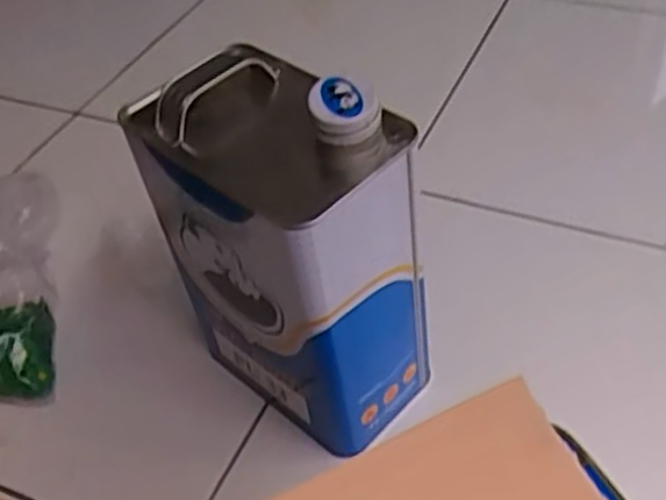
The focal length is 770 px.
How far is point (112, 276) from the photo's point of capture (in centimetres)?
66.5

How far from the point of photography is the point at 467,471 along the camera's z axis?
0.918 feet

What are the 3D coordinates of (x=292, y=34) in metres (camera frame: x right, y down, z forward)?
(-0.056, -0.298, 1.067)

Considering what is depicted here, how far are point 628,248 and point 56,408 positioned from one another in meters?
0.485

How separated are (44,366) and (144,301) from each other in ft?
0.300

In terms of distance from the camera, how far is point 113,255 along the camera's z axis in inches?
26.61

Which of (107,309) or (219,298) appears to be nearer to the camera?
(219,298)

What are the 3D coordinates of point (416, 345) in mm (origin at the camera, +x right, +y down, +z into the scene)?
(58, 67, 532)

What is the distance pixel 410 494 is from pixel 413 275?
0.228 meters

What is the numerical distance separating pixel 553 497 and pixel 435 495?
42 millimetres

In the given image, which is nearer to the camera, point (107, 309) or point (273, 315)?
point (273, 315)

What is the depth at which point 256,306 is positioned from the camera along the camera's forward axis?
1.595 ft

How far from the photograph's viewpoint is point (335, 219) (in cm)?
40.4

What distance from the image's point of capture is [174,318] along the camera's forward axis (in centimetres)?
64.2

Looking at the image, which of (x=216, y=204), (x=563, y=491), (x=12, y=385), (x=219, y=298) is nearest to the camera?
(x=563, y=491)

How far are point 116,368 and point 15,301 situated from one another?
0.340 ft

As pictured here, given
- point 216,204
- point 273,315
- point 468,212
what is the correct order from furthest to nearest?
point 468,212, point 273,315, point 216,204

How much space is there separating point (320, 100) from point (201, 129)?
0.108 meters

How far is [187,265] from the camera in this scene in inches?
21.01

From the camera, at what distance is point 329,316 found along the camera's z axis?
0.446 m

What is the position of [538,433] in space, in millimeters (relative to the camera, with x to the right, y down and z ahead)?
(77, 68, 283)

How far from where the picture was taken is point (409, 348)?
1.741ft

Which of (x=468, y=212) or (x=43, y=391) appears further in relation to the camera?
(x=468, y=212)
